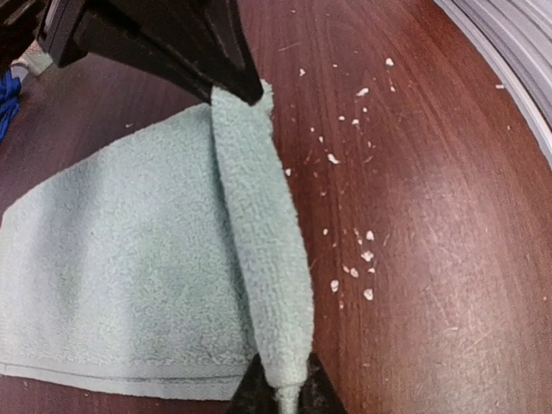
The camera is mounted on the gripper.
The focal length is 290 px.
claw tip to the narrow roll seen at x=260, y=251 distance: 0.04 m
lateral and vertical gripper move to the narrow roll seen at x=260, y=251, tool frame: 0.01 m left, 0.04 m up
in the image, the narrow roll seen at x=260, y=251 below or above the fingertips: above
